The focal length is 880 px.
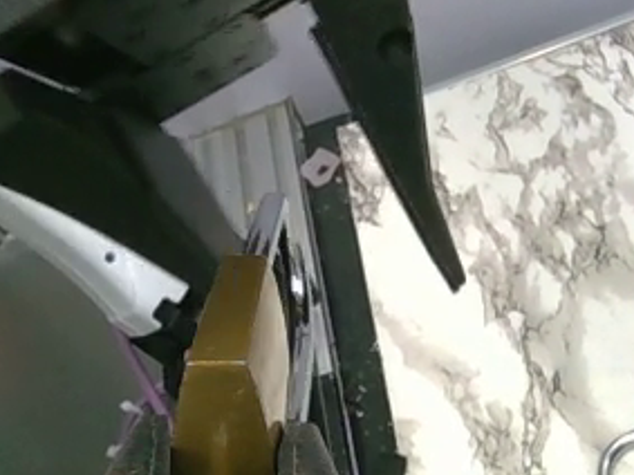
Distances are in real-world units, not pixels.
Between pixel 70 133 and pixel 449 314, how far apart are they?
44.0 cm

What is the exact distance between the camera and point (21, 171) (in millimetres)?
166

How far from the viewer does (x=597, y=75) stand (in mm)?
668

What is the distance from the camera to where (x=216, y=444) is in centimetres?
12.0

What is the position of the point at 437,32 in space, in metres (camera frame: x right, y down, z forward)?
(0.097, -0.164, 0.735)

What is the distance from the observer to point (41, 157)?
0.545 feet

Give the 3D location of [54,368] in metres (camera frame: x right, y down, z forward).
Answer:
(-0.204, 0.102, 0.668)

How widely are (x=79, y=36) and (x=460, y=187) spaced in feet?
1.648

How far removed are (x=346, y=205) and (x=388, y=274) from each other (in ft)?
0.267

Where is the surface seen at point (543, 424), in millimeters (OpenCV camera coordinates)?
(132, 109, 511)

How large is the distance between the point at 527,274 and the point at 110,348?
31.0cm

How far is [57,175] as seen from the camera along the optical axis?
0.563 ft

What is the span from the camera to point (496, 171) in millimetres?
643

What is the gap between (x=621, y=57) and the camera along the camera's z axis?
670 mm

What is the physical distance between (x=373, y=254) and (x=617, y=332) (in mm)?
180

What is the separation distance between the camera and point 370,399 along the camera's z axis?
0.563 meters

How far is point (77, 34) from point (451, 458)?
41.0 cm

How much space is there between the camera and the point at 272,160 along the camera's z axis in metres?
0.737
